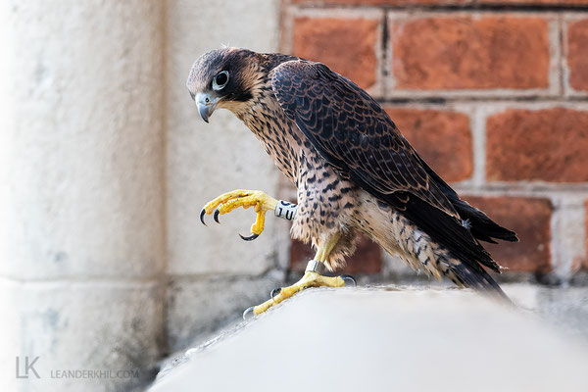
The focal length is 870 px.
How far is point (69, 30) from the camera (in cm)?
111.0
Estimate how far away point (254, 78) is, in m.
0.993
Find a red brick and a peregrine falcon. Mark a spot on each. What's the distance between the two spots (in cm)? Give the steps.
Red brick: pixel (470, 53), depth ≈ 119.0 cm
Peregrine falcon: pixel (342, 171), depth ≈ 95.8 cm
Gap in the image plane ≈ 25.2 cm
Depth gap = 119.0 - 95.8 = 23.2 cm
Total distance = √(gap in the image plane² + depth gap²) = √(25.2² + 23.2²) = 34.3 cm
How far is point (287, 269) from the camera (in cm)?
121.3
